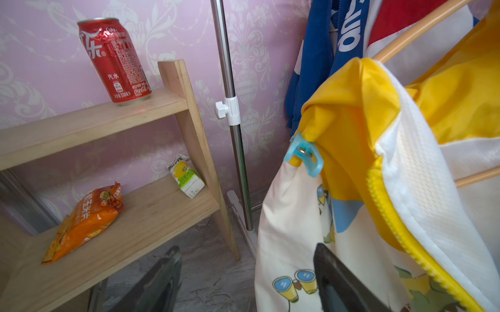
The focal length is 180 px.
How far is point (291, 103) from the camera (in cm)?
59.7
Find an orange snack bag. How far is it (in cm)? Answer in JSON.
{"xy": [96, 210], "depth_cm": 34.2}
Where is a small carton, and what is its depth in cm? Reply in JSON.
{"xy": [186, 177], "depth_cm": 39.5}
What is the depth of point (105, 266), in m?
0.306
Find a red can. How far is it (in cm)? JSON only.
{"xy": [105, 37], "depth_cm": 25.4}
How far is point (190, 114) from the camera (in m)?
0.281
